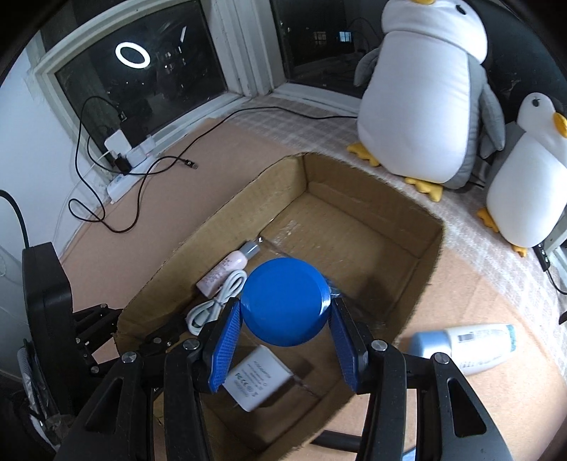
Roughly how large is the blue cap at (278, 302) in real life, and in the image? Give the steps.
Physical size ~ 4.7 cm
Endpoints: (240, 302), (330, 302)
Size in pixels = 330 - 240 = 90 px
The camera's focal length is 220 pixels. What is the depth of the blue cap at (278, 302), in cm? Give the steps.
Distance from the camera = focal length * physical size / size in pixels = 220 * 4.7 / 90 = 11.5 cm
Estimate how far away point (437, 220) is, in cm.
14.6
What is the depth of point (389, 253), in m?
0.20
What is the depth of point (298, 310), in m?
0.11
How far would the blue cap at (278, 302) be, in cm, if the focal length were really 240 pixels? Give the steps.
Distance from the camera = focal length * physical size / size in pixels = 240 * 4.7 / 90 = 12.5 cm
